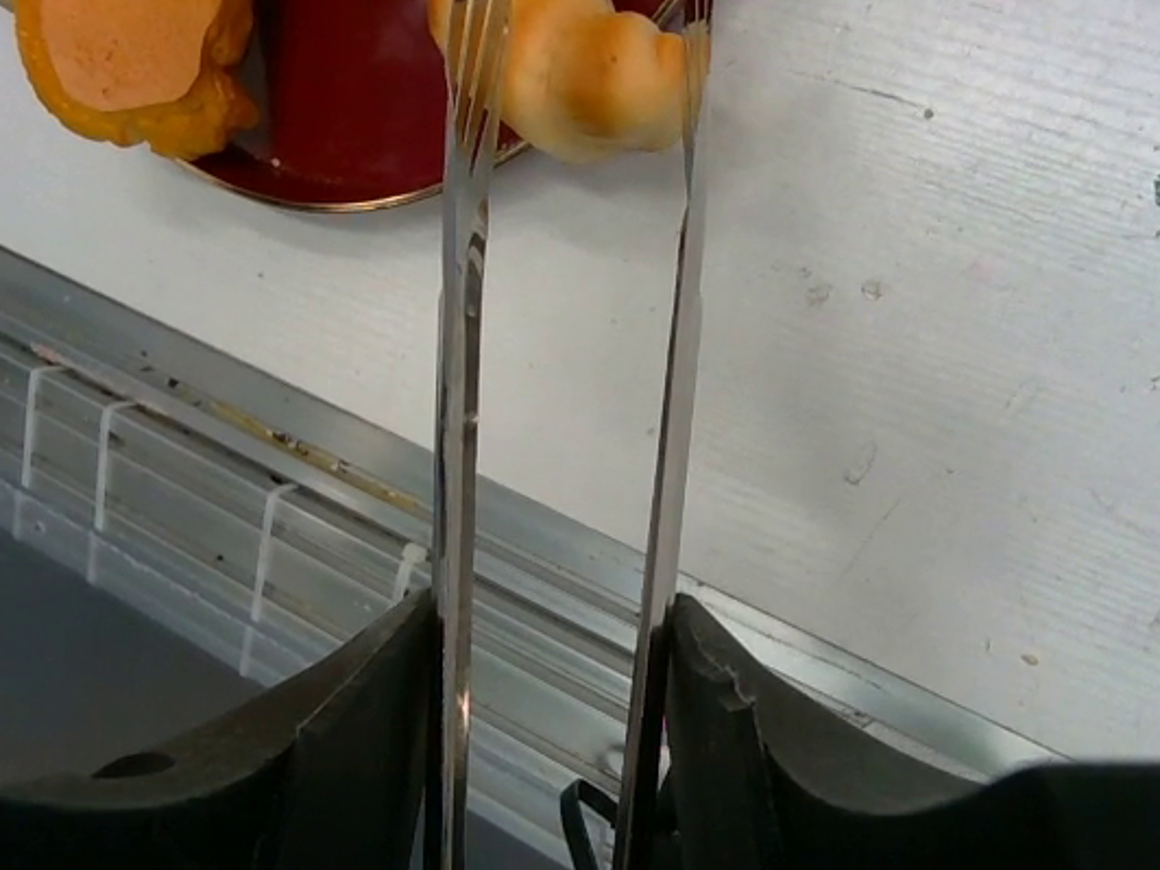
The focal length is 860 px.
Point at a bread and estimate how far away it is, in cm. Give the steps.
Pixel: (596, 77)
Edge pixels: (504, 70), (685, 70)
Size in pixels = 685 − 504 = 181 px
True size ≈ 4.7 cm
Depth = focal length × true size / size in pixels = 860 × 4.7 / 181 = 22.3 cm
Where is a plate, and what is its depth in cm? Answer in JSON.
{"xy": [343, 66], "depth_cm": 29.7}
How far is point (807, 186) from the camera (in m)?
0.250
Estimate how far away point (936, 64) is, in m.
0.230
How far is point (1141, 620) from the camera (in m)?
0.240
